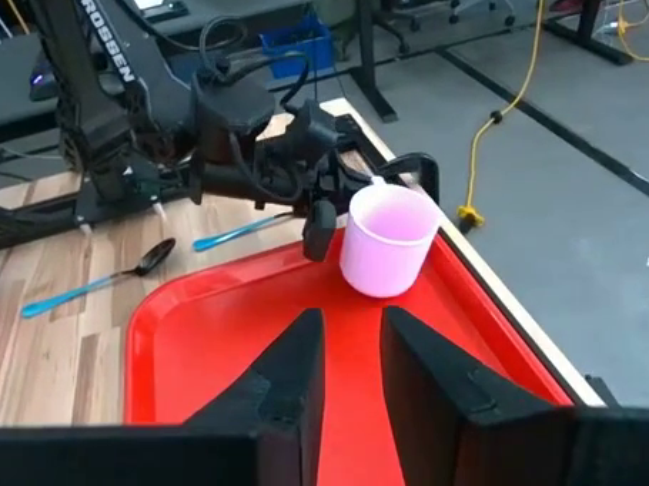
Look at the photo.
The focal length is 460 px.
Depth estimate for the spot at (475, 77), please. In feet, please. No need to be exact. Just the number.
10
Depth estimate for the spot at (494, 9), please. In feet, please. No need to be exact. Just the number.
12
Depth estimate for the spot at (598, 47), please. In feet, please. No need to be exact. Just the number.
10
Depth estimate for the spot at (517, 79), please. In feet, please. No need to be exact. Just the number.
9
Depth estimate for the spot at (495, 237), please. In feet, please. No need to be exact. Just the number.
6
